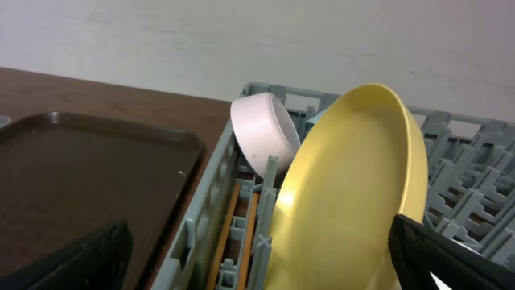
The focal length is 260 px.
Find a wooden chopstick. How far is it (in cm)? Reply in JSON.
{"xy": [224, 234], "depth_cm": 27.5}
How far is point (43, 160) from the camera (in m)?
0.361
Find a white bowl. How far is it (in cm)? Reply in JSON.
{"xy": [265, 132], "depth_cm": 29.8}
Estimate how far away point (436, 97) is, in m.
0.561
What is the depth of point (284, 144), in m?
0.303
